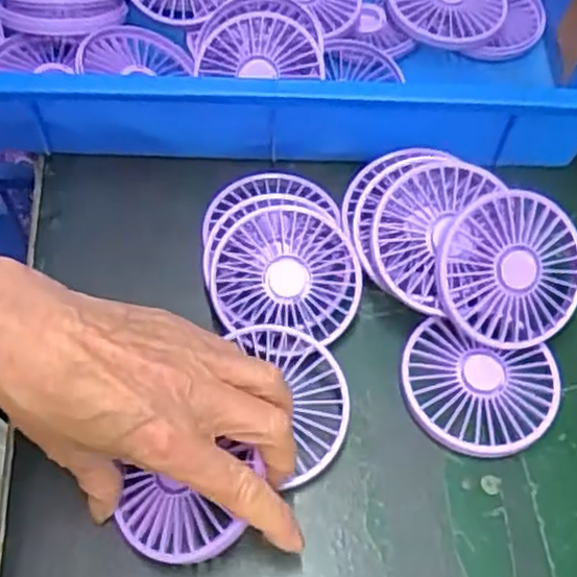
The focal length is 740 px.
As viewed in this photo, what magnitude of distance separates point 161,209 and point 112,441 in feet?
0.644

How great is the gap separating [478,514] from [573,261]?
0.151 metres

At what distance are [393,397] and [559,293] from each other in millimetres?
112

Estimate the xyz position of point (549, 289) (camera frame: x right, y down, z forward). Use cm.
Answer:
(14.9, 0.0, 42.4)

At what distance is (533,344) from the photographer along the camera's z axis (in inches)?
16.65

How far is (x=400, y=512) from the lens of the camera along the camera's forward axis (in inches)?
15.54

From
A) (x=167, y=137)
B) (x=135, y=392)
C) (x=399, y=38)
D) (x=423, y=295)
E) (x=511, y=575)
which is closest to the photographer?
(x=135, y=392)

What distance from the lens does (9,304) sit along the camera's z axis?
0.309 m

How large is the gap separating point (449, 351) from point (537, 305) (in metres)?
0.057

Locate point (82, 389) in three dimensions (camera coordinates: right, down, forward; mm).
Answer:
(-86, 42, 309)

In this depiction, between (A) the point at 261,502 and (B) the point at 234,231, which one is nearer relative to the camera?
(A) the point at 261,502

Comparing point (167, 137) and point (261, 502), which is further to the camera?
point (167, 137)

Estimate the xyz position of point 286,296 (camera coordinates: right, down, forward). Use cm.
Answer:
(-0.1, 0.5, 42.8)

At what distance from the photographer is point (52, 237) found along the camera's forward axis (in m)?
0.473

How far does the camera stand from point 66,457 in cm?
33.8

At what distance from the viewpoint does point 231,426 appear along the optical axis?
1.098 feet

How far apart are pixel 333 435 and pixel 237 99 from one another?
0.663ft

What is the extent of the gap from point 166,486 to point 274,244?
0.500ft

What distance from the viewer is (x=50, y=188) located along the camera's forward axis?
48.7cm

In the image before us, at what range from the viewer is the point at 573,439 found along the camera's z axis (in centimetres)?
41.5

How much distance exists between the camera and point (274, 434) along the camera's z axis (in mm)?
338

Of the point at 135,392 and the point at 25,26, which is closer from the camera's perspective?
the point at 135,392

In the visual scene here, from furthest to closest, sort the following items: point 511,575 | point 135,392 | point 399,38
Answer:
point 399,38 → point 511,575 → point 135,392
